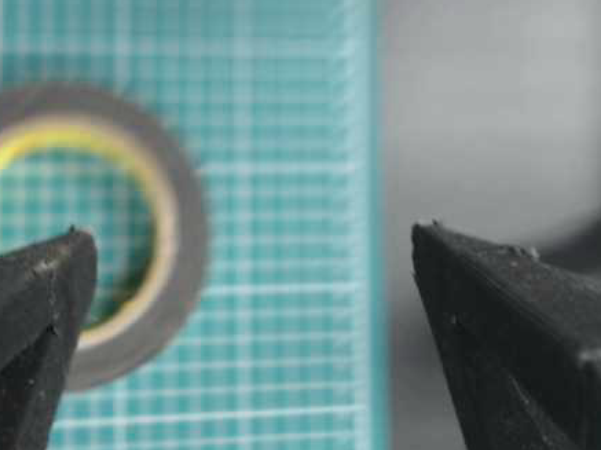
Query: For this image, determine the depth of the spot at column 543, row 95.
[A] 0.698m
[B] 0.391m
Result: B
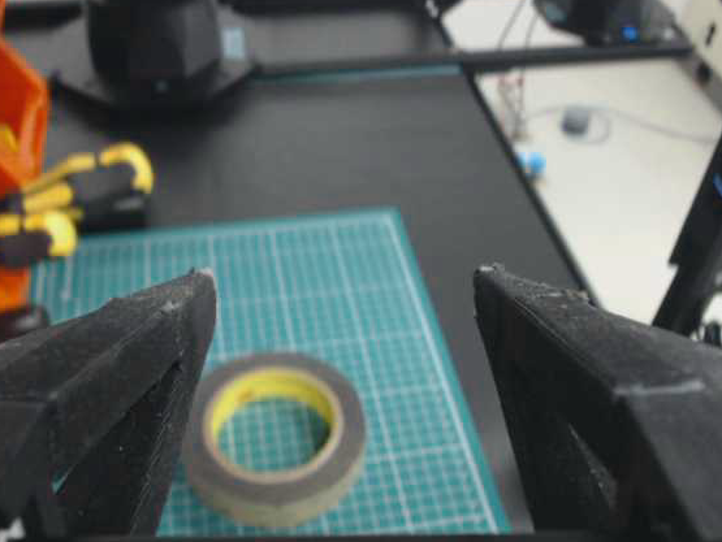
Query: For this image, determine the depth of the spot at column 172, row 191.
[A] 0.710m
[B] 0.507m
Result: A
